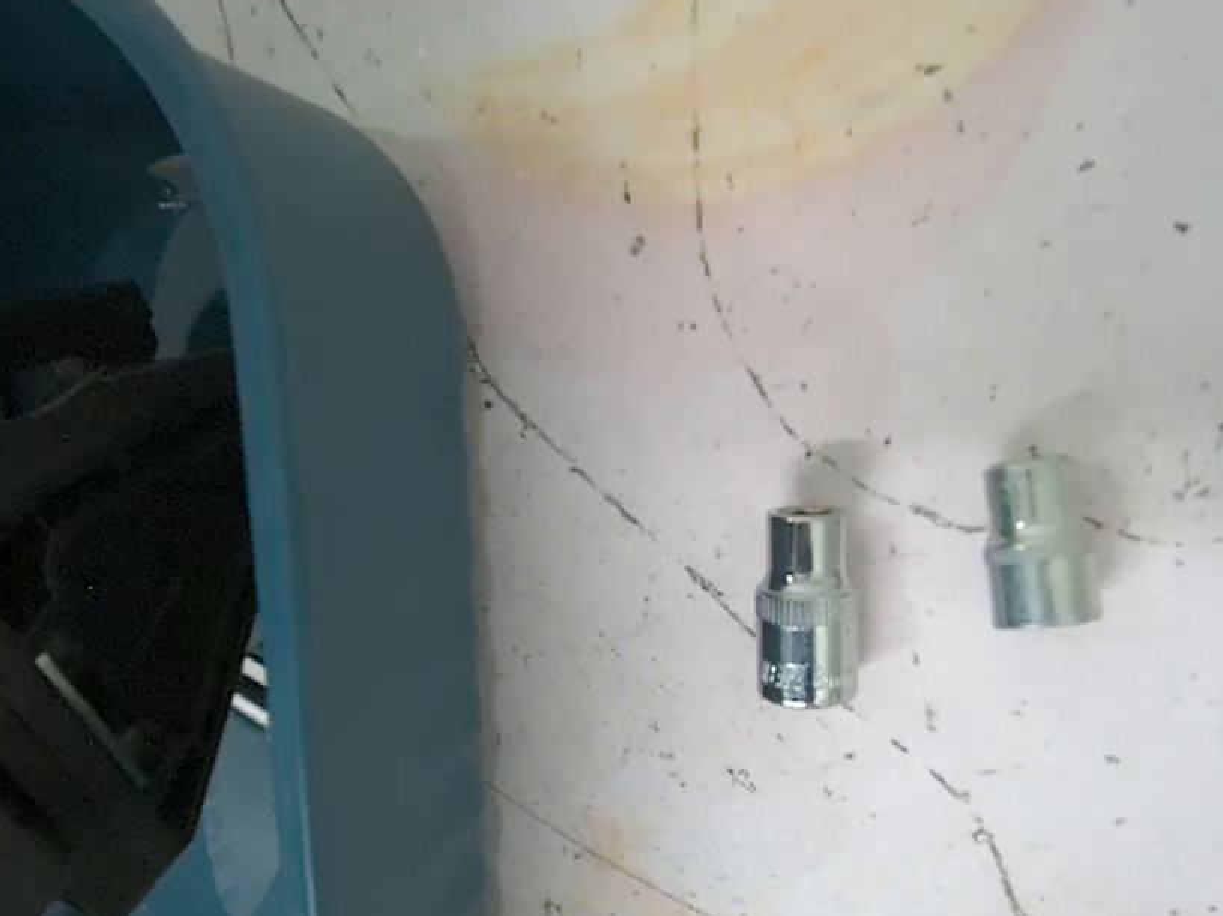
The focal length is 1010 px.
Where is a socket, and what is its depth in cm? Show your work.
Location: (807, 604)
Endpoints: (806, 508), (806, 708)
Size in the image = 708 - 508 = 200 px
True size ≈ 3.0 cm
Distance from the camera = focal length * true size / size in the image = 1010 * 3.0 / 200 = 15.2 cm
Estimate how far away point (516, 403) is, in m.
0.19
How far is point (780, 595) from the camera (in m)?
0.16
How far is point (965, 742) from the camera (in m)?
0.17
